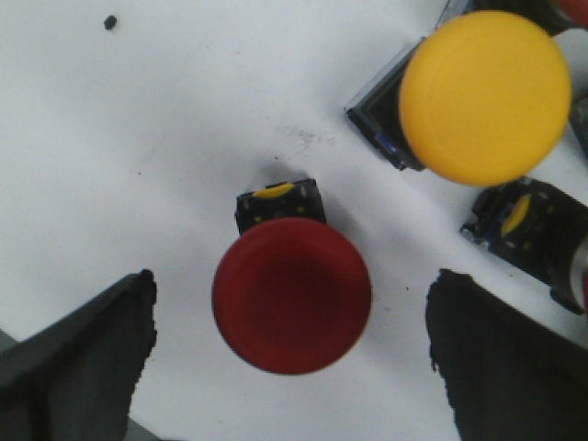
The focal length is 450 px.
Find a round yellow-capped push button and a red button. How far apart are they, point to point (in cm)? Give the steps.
Round yellow-capped push button: pixel (487, 86), depth ≈ 9.9 cm
Red button: pixel (292, 288), depth ≈ 10.4 cm
Gap across the image ≈ 6.2 cm
Depth gap = 10.4 - 9.9 = 0.5 cm
Straight-line distance = √(gap across the image² + depth gap²) = √(6.2² + 0.5²) = 6.2 cm
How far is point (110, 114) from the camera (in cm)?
17.0
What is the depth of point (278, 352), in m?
0.11
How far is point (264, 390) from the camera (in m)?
0.19
